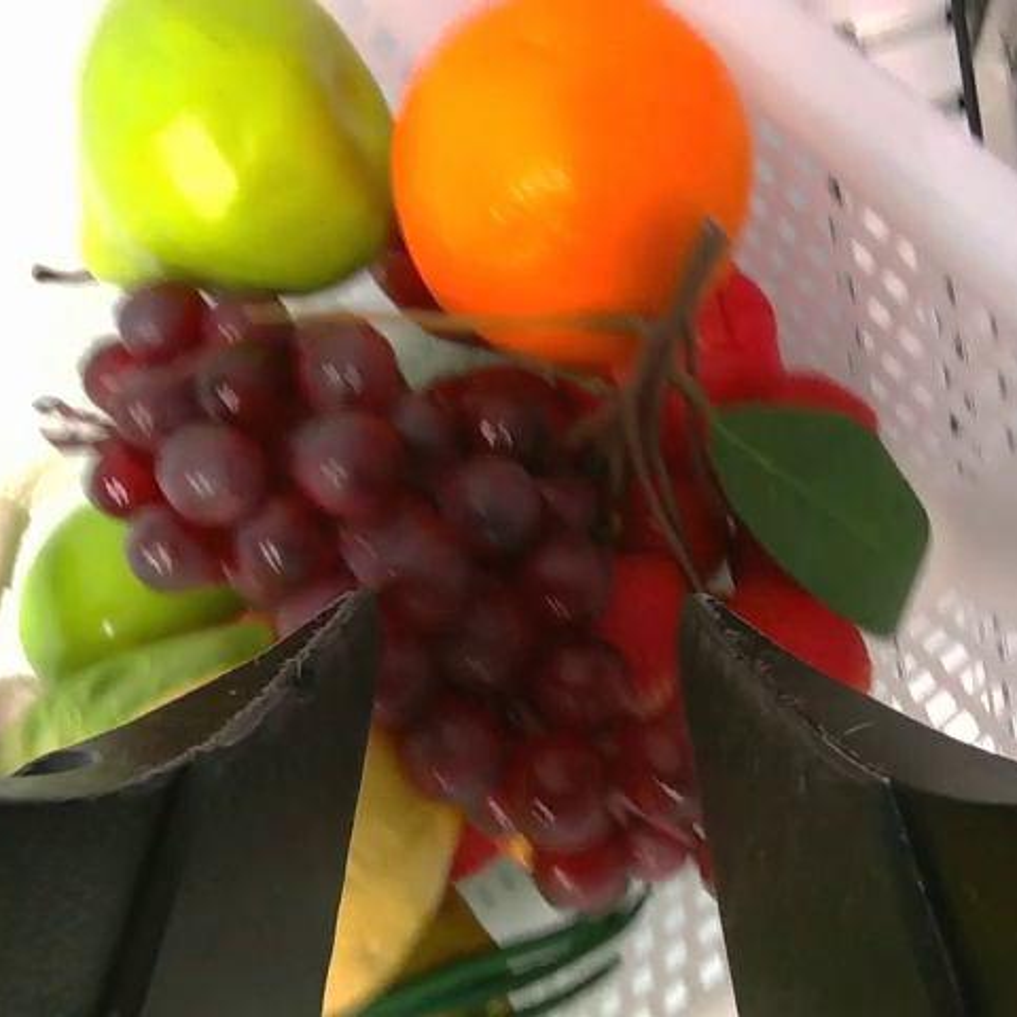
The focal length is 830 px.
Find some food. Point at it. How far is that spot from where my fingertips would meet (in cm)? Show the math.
Where the fingertips would meet: pixel (526, 607), depth ≈ 14.9 cm
Food: pixel (573, 136), depth ≈ 14.3 cm
Ahead = object depth - fingertip depth = 14.3 - 14.9 = -0.6 cm
Right of the fingertips ≈ 0.8 cm
Down from the fingertips ≈ -8.2 cm
Straight-line distance = sqrt(ahead^2 + right^2 + down^2) = sqrt((-0.6)^2 + 0.8^2 + (-8.2)^2) = 8.3 cm
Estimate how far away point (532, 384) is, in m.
0.175
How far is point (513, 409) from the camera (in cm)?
16.4
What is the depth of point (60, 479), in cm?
26.1
